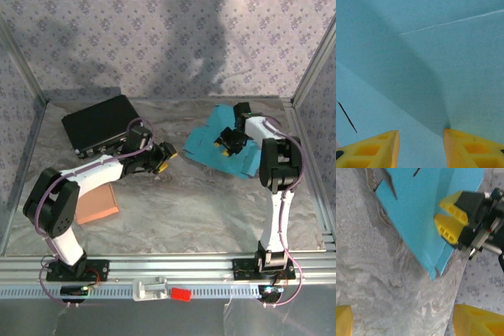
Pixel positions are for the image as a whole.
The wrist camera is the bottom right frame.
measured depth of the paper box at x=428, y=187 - 28.6 cm
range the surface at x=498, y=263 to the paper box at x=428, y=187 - 46.7 cm
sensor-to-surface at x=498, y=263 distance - 64.6 cm
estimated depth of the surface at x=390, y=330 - 30.3 cm
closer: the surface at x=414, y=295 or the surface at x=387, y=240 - the surface at x=387, y=240
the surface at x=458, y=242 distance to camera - 31.1 cm
